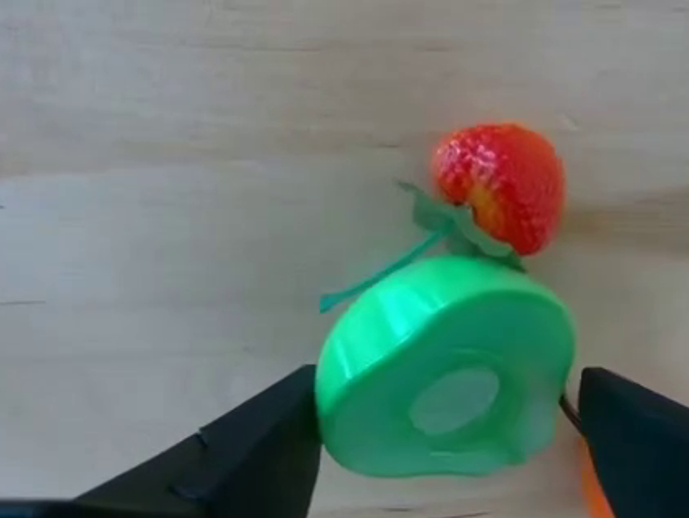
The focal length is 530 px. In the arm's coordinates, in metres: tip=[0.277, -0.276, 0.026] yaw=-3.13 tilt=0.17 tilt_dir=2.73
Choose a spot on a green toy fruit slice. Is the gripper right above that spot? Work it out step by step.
Green toy fruit slice: at (444, 384)
Where the gripper would land: (450, 391)
Offset right in the image ≈ -0.004 m
Offset up in the image ≈ 0.010 m
Image right, in the arm's axes = (cos(yaw), sin(yaw)) = (cos(-3.13), sin(-3.13)) = (-1.000, -0.012)
Image up, in the arm's axes = (-sin(yaw), cos(yaw)) = (0.012, -1.000)
Move = offset right × image right + offset up × image up = -0.004 × (-1.000, -0.012) + 0.010 × (0.012, -1.000) = (0.004, -0.010) m
New position = tip + move = (0.277, -0.276) + (0.004, -0.010) = (0.281, -0.286) m
Length of the move = √(0.004² + (-0.010)²) = 0.011 m
Lined up (within 0.02 m)? 0.011 < 0.02, so yes
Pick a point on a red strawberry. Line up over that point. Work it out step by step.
Red strawberry: at (498, 185)
Where the gripper would land: (450, 391)
Offset right in the image ≈ 0.008 m
Offset up in the image ≈ 0.042 m
Image right, in the arm's axes = (cos(yaw), sin(yaw)) = (cos(-3.13), sin(-3.13)) = (-1.000, -0.012)
Image up, in the arm's axes = (-sin(yaw), cos(yaw)) = (0.012, -1.000)
Move = offset right × image right + offset up × image up = 0.008 × (-1.000, -0.012) + 0.042 × (0.012, -1.000) = (-0.007, -0.042) m
New position = tip + move = (0.277, -0.276) + (-0.007, -0.042) = (0.270, -0.318) m
Length of the move = √((-0.007)² + (-0.042)²) = 0.043 m
Lined up before the move (within 0.02 m)? 0.043 ≥ 0.02, so no
